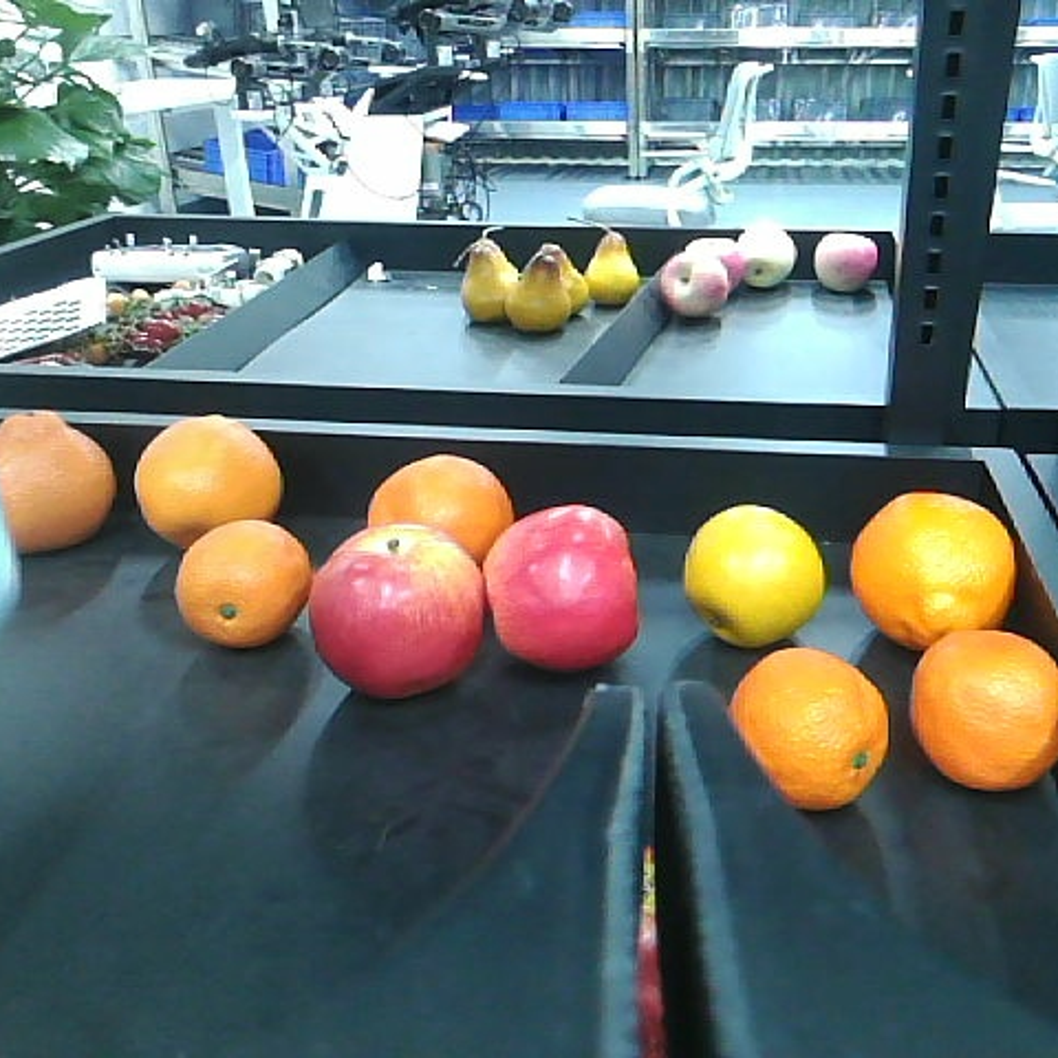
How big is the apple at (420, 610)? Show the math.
Actual size: about 9.1 cm
Edges: (309, 610), (483, 610)
Size in the image = 483 - 309 = 174 px
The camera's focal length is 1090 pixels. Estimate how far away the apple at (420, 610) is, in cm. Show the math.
Depth = focal length * actual size / size in the image = 1090 * 9.1 / 174 = 57.0 cm
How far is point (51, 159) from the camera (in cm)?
205.0
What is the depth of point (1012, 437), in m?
0.844
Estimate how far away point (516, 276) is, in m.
1.302
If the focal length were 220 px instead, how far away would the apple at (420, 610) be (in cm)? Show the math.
Depth = focal length * actual size / size in the image = 220 * 9.1 / 174 = 11.5 cm
